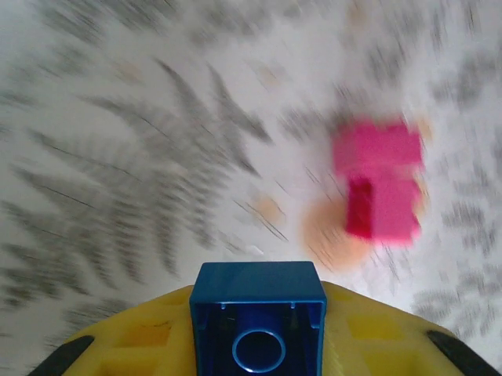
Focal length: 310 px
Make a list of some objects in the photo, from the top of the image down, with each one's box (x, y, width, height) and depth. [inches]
1. pink toy brick: [333, 120, 90, 59], 5.3 in
2. pink toy brick: [346, 179, 74, 65], 5.3 in

